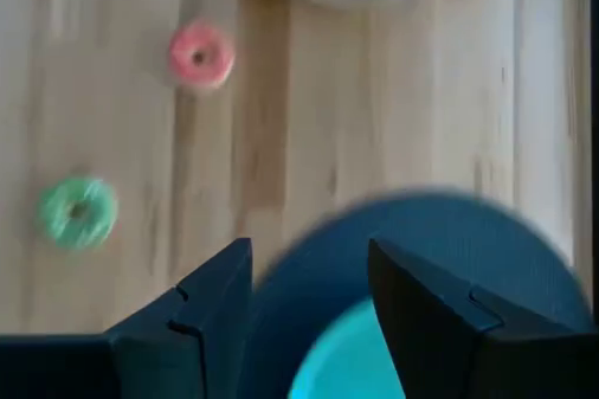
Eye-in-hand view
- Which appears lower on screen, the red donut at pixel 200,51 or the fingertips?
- The fingertips are lower in the photo.
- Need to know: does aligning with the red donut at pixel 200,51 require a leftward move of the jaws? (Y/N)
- Y
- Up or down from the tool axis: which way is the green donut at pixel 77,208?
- It's down.
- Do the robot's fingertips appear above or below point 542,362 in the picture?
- In the picture, the robot's fingertips are above point 542,362.
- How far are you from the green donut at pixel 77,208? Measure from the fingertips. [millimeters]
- Roughly 206 millimeters.
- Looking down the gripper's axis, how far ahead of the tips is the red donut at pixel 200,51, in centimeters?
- Estimated 19.9 centimeters.
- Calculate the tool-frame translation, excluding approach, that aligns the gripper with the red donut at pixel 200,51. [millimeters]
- Go 69 millimeters to the left and 50 millimeters up.
